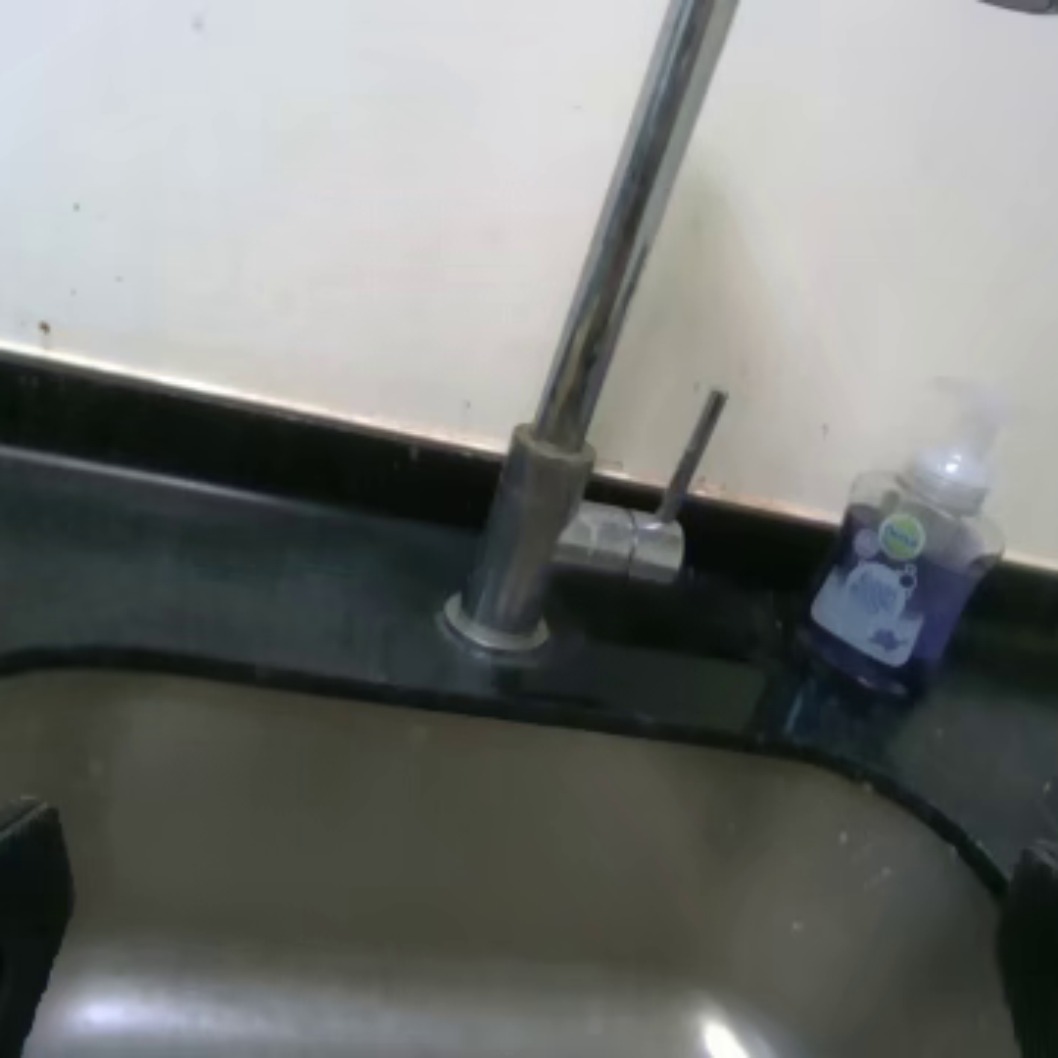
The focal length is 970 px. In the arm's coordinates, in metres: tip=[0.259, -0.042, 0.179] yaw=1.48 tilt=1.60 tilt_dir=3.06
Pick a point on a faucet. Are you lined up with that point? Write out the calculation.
Faucet: at (583, 383)
Spot straight below the gripper: below the image
Error right in the image ≈ 0.024 m
Error up in the image ≈ 0.296 m
Image right, in the arm's axes = (cos(yaw), sin(yaw)) = (cos(1.48), sin(1.48)) = (0.091, 0.996)
Image up, in the arm's axes = (-sin(yaw), cos(yaw)) = (-0.996, 0.091)
Move = error right · image right + error up · image up = 0.024 · (0.091, 0.996) + 0.296 · (-0.996, 0.091) = (-0.293, 0.051) m
Goal = tip + move = (0.259, -0.042) + (-0.293, 0.051) = (-0.034, 0.009) m
Length of the move = √((-0.293)² + 0.051²) = 0.297 m
Lined up (within 0.02 m)? 0.297 ≥ 0.02, so no
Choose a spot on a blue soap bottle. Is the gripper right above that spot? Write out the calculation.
Blue soap bottle: at (909, 574)
Spot straight below the gripper: below the image
Error right in the image ≈ 0.212 m
Error up in the image ≈ 0.346 m
Image right, in the arm's axes = (cos(yaw), sin(yaw)) = (cos(1.48), sin(1.48)) = (0.091, 0.996)
Image up, in the arm's axes = (-sin(yaw), cos(yaw)) = (-0.996, 0.091)
Move = error right · image right + error up · image up = 0.212 · (0.091, 0.996) + 0.346 · (-0.996, 0.091) = (-0.325, 0.243) m
Goal = tip + move = (0.259, -0.042) + (-0.325, 0.243) = (-0.066, 0.201) m
Length of the move = √((-0.325)² + 0.243²) = 0.406 m
Lined up (within 0.02 m)? 0.406 ≥ 0.02, so no
